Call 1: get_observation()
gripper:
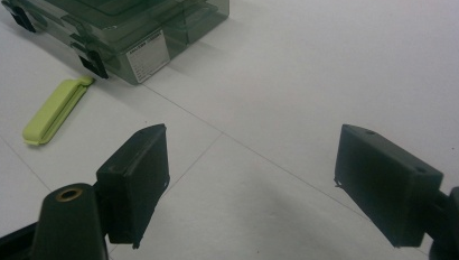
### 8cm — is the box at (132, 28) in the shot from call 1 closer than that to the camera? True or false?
false

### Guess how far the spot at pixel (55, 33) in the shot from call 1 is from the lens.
21.7cm

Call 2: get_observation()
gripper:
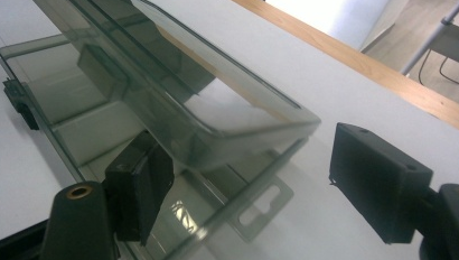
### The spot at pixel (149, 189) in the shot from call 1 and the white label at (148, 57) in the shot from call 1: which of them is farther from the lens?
the white label at (148, 57) in the shot from call 1

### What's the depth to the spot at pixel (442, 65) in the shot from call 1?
19.8cm

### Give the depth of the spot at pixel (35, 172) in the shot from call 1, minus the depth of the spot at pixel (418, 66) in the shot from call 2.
-152.4cm

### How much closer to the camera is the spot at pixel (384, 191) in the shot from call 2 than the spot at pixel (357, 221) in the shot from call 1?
5.5cm

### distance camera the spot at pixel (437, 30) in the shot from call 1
22.7cm

